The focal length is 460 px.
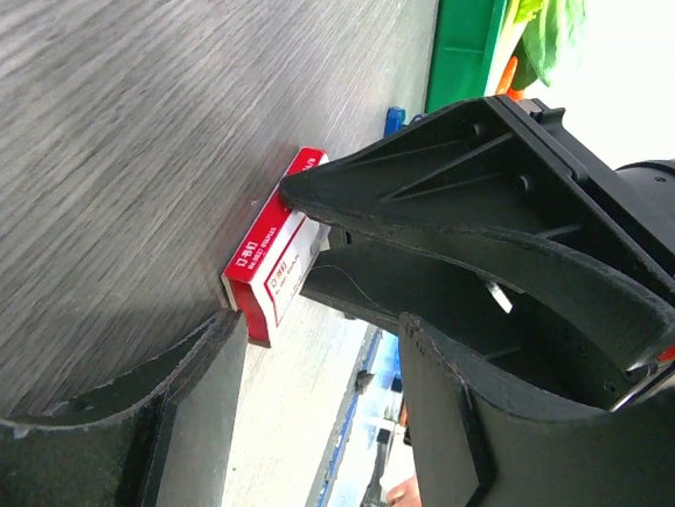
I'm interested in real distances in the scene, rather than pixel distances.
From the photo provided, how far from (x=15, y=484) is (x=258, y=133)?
0.393ft

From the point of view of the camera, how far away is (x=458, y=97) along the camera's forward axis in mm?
510

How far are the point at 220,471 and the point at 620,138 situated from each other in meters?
1.30

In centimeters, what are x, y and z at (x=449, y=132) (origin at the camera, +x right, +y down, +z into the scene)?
(4.1, -4.4, 16.8)

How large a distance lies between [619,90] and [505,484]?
1286mm

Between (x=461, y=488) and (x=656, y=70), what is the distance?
1.29 meters

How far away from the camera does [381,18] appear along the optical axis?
0.26m

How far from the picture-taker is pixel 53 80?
0.07 meters

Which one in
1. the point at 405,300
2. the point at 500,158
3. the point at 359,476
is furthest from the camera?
the point at 359,476

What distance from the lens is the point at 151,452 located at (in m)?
0.07

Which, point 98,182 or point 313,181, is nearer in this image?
point 98,182

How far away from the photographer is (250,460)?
0.21 metres

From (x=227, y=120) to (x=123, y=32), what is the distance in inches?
1.70

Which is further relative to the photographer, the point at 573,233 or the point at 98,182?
the point at 573,233

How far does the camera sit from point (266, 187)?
161 mm

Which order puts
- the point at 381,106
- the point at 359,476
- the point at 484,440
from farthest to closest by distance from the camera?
the point at 359,476 → the point at 381,106 → the point at 484,440

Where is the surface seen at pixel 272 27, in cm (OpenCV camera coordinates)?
(-2.0, -6.9, 14.0)

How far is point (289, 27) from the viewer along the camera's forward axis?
15.1cm

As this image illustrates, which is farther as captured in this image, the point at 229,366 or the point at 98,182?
the point at 229,366

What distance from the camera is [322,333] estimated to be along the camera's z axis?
0.29 meters

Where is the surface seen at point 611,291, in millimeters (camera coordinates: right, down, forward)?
(69, 10, 115)

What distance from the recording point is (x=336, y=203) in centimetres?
15.3

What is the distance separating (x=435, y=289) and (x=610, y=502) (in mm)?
141
